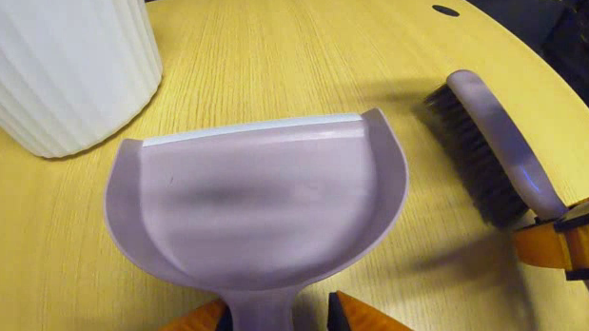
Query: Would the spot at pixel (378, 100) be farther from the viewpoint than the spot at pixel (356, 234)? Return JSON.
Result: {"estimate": true}
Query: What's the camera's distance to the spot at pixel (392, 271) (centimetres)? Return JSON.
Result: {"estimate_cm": 13.4}
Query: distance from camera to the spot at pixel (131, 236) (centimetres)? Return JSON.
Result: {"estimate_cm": 12.7}
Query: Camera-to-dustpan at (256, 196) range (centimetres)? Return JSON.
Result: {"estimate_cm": 15.7}
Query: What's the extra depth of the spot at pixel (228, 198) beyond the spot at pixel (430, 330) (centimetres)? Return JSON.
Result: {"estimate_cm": 4.0}
